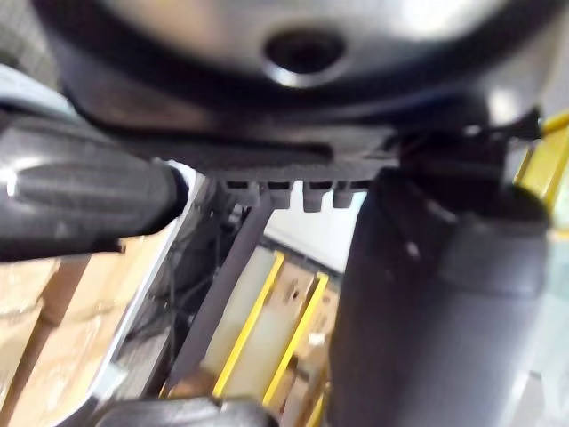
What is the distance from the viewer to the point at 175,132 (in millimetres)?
51

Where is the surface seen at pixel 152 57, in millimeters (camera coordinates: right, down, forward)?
(-23, -27, 42)

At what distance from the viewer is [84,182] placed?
0.317 metres

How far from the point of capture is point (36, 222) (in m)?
0.283

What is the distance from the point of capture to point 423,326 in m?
0.048

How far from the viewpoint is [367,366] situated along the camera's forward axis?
0.058 m

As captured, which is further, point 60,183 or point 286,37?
point 60,183

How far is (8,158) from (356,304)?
1.089ft

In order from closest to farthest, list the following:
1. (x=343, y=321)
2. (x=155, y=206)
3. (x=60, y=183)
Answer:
(x=343, y=321), (x=60, y=183), (x=155, y=206)

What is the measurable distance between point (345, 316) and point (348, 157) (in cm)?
3.8

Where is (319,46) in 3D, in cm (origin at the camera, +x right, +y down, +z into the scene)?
(0.3, -2.7, 4.0)

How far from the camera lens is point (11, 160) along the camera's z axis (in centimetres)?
23.5

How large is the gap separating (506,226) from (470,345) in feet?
0.069

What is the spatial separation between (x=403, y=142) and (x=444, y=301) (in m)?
0.030

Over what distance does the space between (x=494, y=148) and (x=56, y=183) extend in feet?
1.252

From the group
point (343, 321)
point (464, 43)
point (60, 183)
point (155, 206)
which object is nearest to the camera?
point (464, 43)

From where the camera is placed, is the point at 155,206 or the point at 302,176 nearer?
the point at 302,176

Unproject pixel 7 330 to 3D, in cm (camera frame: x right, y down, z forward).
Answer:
(-33.3, 11.9, 29.5)

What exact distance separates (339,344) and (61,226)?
0.382 m

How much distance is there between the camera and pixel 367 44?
0.039 metres

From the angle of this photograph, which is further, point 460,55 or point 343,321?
point 343,321

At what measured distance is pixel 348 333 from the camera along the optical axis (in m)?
0.064

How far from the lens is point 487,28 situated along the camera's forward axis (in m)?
0.036
